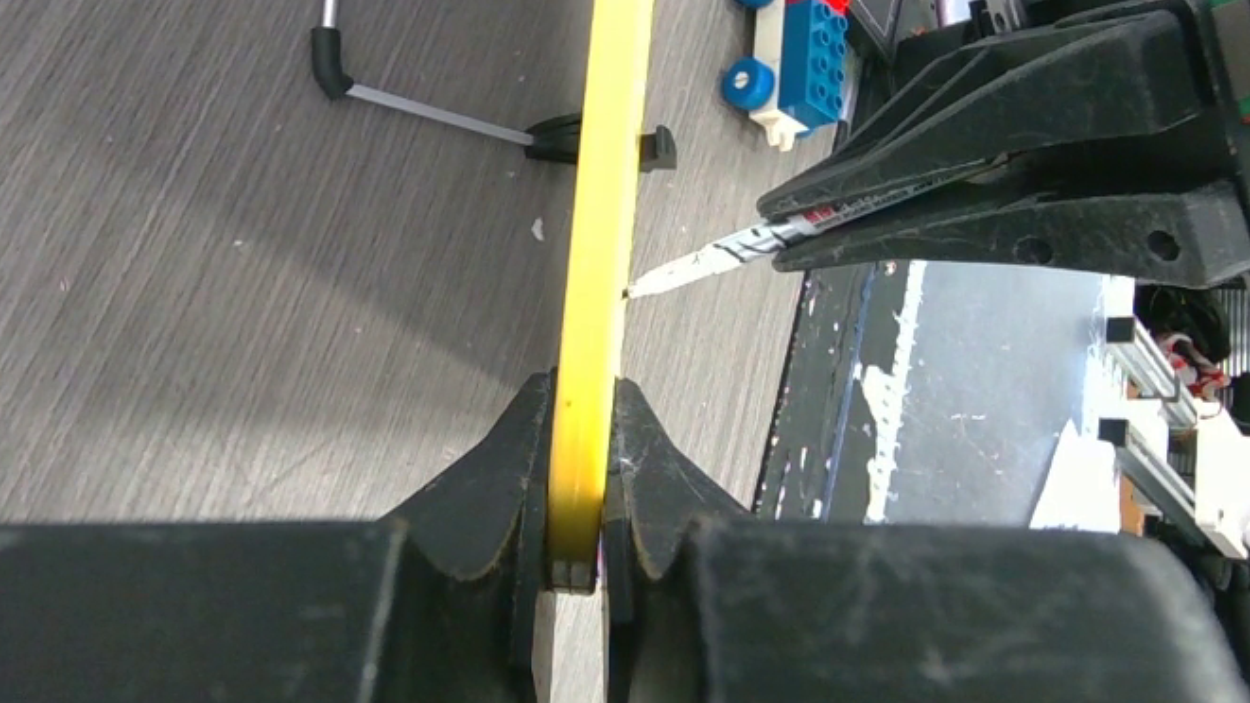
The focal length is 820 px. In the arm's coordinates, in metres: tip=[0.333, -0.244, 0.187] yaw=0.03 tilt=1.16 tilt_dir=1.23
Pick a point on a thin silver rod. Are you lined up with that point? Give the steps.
Thin silver rod: pixel (362, 93)
Going straight down, the gripper lands at: (262, 404)
Gap right in the picture ≈ 0.029 m
Gap up in the picture ≈ 0.117 m
Picture right, in the arm's axes = (cos(yaw), sin(yaw)) = (cos(0.03), sin(0.03)) = (1.000, 0.030)
Picture up, in the arm's axes = (-sin(yaw), cos(yaw)) = (-0.030, 1.000)
Move = gap right × picture right + gap up × picture up = 0.029 × (1.000, 0.030) + 0.117 × (-0.030, 1.000) = (0.025, 0.118) m
Goal = tip + move = (0.333, -0.244) + (0.025, 0.118) = (0.358, -0.126) m
Distance to move = √(0.025² + 0.118²) = 0.121 m
Lined up (within 0.02 m)? 0.121 ≥ 0.02, so no
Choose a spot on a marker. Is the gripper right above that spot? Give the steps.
Marker: pixel (768, 235)
Going straight down, the gripper lands at: (262, 404)
Gap right in the picture ≈ 0.110 m
Gap up in the picture ≈ 0.052 m
Picture right, in the arm's axes = (cos(yaw), sin(yaw)) = (cos(0.03), sin(0.03)) = (1.000, 0.030)
Picture up, in the arm's axes = (-sin(yaw), cos(yaw)) = (-0.030, 1.000)
Move = gap right × picture right + gap up × picture up = 0.110 × (1.000, 0.030) + 0.052 × (-0.030, 1.000) = (0.108, 0.055) m
Goal = tip + move = (0.333, -0.244) + (0.108, 0.055) = (0.441, -0.189) m
Distance to move = √(0.108² + 0.055²) = 0.121 m
Lined up (within 0.02 m)? 0.121 ≥ 0.02, so no
